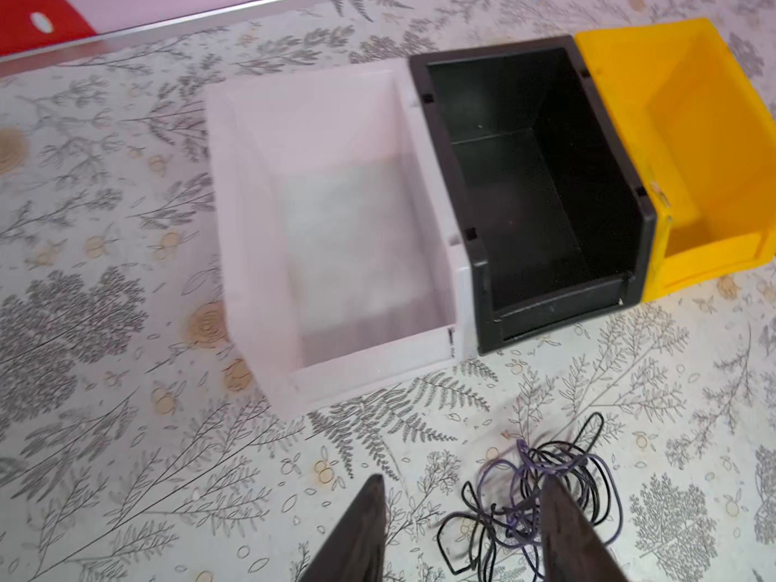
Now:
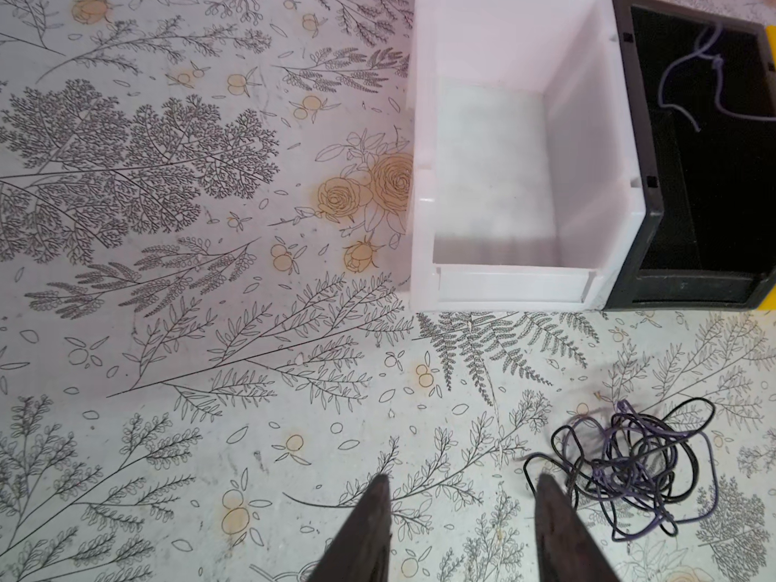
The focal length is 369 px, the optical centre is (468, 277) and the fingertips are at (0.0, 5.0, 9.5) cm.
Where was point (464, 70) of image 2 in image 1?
[306, 163]
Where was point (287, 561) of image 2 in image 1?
out of view
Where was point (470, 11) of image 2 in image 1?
[282, 117]
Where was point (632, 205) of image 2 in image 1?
[456, 262]
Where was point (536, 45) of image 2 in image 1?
[362, 121]
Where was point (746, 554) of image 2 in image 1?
[693, 549]
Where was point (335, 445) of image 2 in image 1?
[245, 570]
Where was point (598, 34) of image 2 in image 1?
[401, 103]
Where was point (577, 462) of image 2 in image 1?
[492, 512]
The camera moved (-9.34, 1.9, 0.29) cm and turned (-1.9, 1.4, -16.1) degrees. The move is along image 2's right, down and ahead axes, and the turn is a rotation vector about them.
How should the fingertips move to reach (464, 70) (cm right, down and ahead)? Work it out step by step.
Same point in image 1: (306, 163)
Lens distortion: small
Corrected for the turn = (306, 163) rotated by (1.9, -1.4, 16.1) degrees = (334, 105)
Parallax in x = 334 − 464 = -130 px
Pixels from centre = 334 − 468 = -134 px
Depth = (focal length × move right − pixels from centre × move ahead) / parallax = (369 × (-9.34) − (-134) × 0.29) / (-130) = (-3446.46 − (-38.86)) / (-130) = -3407.6 / (-130) = 26.2 cm
Right of the camera ≈ -0.3 cm
Down from the camera ≈ -13.8 cm
Offset = (right, down, depth) − fingertips = (-0.3, -13.8, 26.2) − (0.0, 5.0, 9.5) = (-0.3, -18.8, 16.7) cm
Would closing now pinch that exact spot? no
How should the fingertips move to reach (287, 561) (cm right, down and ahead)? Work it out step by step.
Same point in image 1: out of view, so can't triangulate
Depth ≈ 18.8 cm
Right of the camera ≈ -9.2 cm
Down from the camera ≈ 13.5 cm
Offset = (right, down, depth) − fingertips = (-9.2, 13.5, 18.8) − (0.0, 5.0, 9.5) = (-9.2, 8.5, 9.3) cm
Would closing now pinch that exact spot? no
